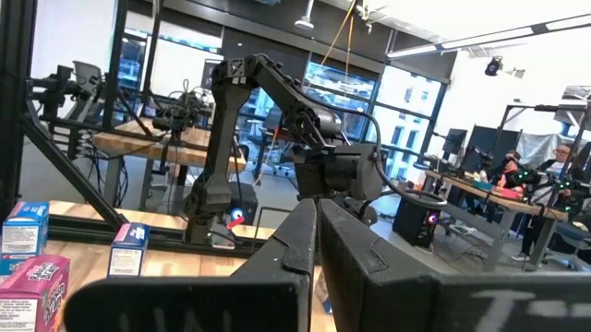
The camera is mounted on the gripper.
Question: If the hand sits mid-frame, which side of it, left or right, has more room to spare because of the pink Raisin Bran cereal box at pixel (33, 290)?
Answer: right

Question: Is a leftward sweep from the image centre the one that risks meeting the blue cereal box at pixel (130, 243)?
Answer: yes

